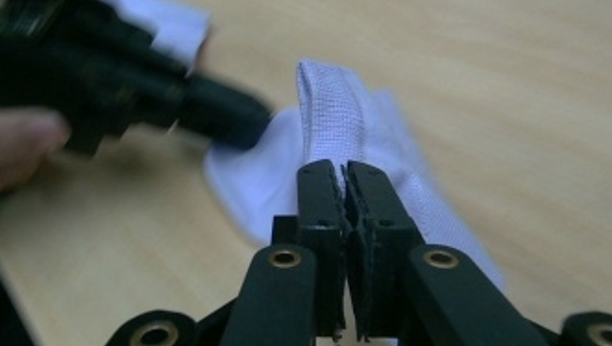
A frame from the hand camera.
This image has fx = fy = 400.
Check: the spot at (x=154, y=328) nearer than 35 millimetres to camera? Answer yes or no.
no
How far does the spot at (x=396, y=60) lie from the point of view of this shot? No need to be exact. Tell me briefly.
Estimated at 222 millimetres.
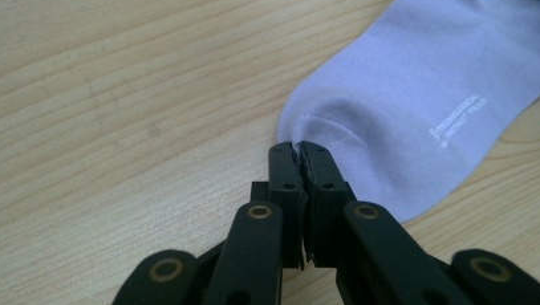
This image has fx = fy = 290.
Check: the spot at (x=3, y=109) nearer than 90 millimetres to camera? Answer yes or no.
no
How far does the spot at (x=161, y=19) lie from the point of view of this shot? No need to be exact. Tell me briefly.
Estimated at 151 millimetres.
